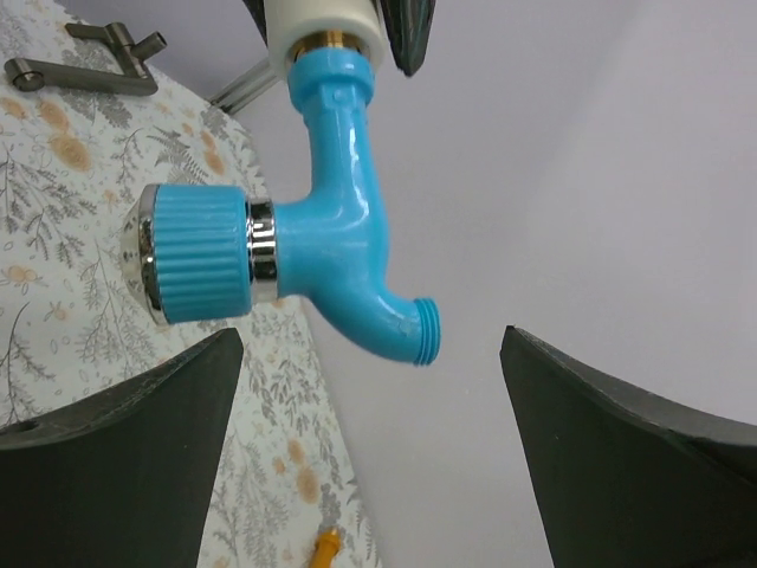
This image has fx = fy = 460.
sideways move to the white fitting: 2.2 cm left.
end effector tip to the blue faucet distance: 5.9 cm.
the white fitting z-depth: 13.6 cm.
